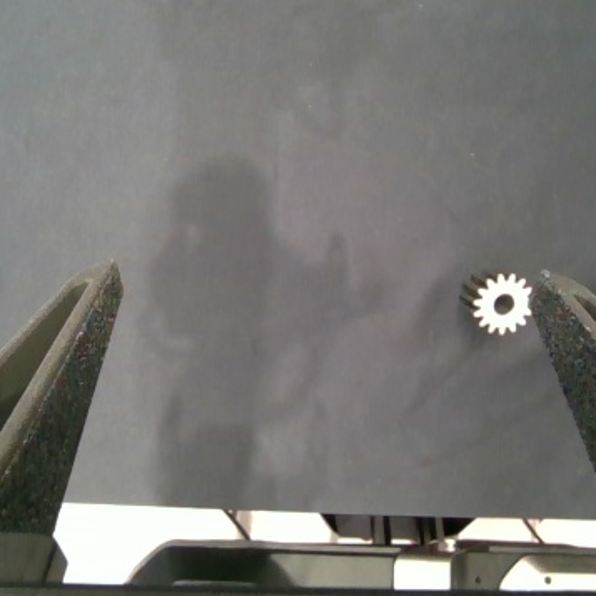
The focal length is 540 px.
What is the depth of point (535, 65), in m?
0.36
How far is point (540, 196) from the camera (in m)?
0.38
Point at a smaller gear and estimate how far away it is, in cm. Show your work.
Position in the image: (494, 294)
Opposite edges: (495, 274), (495, 333)
Size in the image = 333 - 274 = 59 px
Physical size ≈ 4.0 cm
Distance from the camera = focal length × physical size / size in the image = 540 × 4.0 / 59 = 36.6 cm
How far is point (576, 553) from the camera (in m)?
0.50
